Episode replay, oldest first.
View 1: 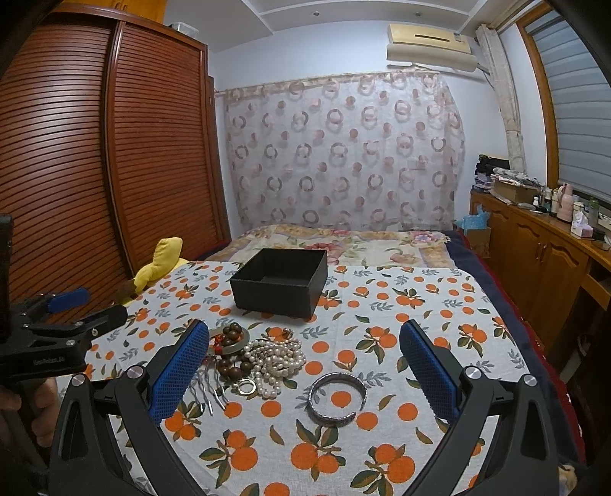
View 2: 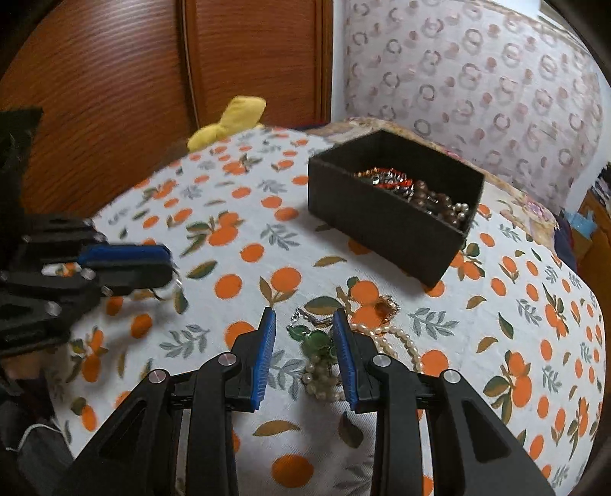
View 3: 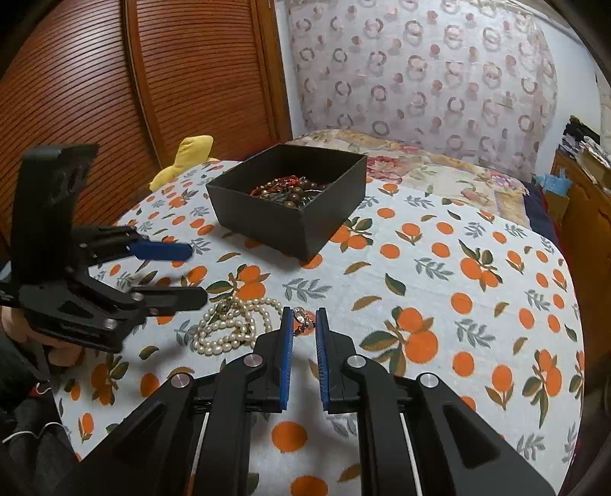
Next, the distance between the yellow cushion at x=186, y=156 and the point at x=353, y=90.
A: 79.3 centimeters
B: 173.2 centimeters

B

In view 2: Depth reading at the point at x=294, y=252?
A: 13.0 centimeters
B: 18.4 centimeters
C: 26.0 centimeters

B

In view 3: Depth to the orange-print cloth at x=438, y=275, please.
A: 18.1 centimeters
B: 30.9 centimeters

A

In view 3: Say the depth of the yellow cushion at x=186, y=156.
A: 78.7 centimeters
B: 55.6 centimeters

B

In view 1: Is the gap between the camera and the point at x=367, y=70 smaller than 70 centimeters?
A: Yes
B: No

B

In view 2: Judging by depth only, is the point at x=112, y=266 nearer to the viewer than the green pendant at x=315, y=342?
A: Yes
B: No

A

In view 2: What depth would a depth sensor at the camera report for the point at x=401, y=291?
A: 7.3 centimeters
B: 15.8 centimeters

B

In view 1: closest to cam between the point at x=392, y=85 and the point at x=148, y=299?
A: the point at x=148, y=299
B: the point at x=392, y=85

A

